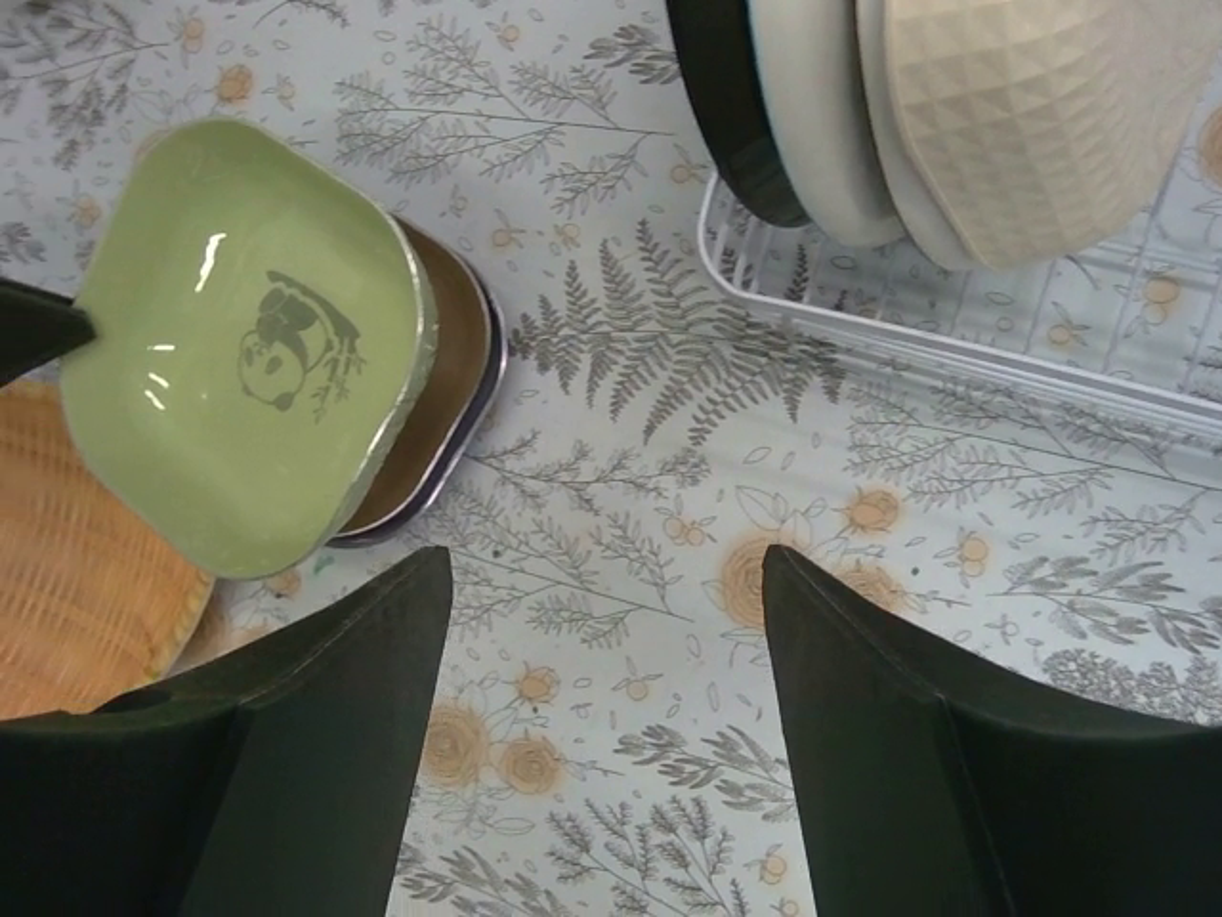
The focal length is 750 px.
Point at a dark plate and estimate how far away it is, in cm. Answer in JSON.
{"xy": [711, 29], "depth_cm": 18.4}
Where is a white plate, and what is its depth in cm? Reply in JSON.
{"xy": [808, 65], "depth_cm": 18.4}
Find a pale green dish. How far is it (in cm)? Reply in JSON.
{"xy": [243, 390], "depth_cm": 30.8}
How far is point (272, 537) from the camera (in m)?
0.291
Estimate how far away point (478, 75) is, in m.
0.355
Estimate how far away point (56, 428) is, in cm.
37.7
